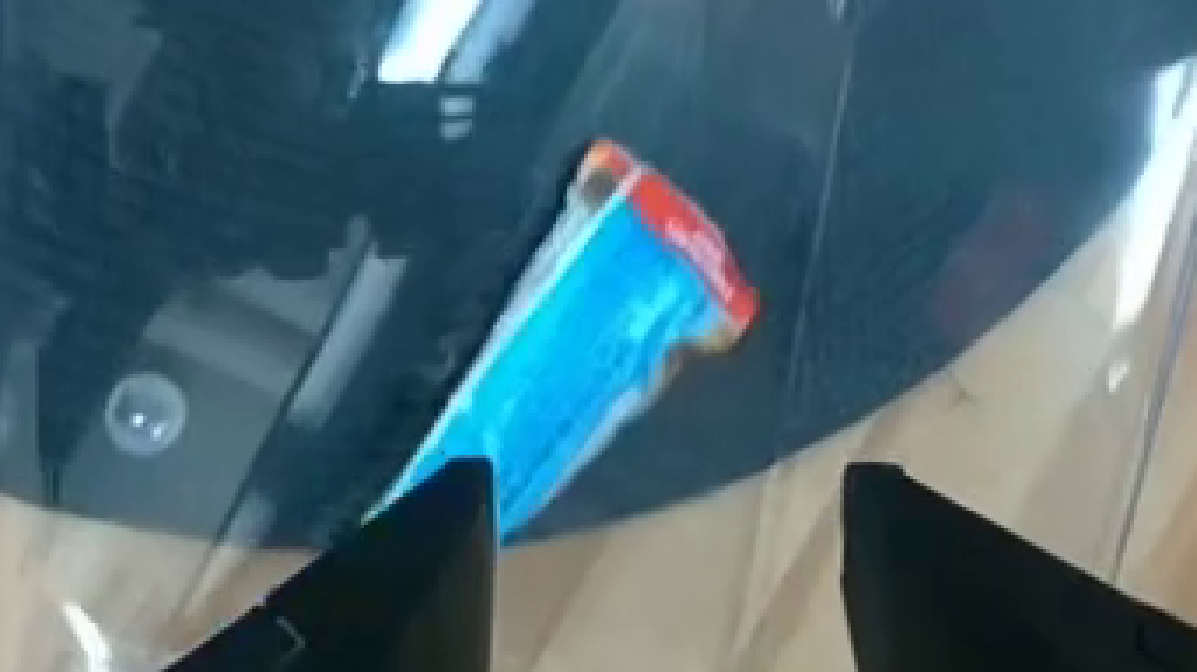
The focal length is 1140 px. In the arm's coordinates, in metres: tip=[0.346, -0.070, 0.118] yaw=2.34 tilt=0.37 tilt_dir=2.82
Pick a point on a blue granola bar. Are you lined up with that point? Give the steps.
Blue granola bar: pixel (610, 337)
Spot straight below the gripper: (433, 318)
Gap right in the picture ≈ 0.023 m
Gap up in the picture ≈ 0.000 m
Picture right, in the arm's axes = (cos(yaw), sin(yaw)) = (cos(2.34), sin(2.34)) = (-0.696, 0.718)
Picture up, in the arm's axes = (-sin(yaw), cos(yaw)) = (-0.718, -0.696)
Move = gap right · picture right + gap up · picture up = 0.023 · (-0.696, 0.718) + 0.000 · (-0.718, -0.696) = (-0.016, 0.017) m
Goal = tip + move = (0.346, -0.070) + (-0.016, 0.017) = (0.330, -0.053) m
Distance to move = √((-0.016)² + 0.017²) = 0.023 m
Lined up (within 0.02 m)? 0.023 ≥ 0.02, so no
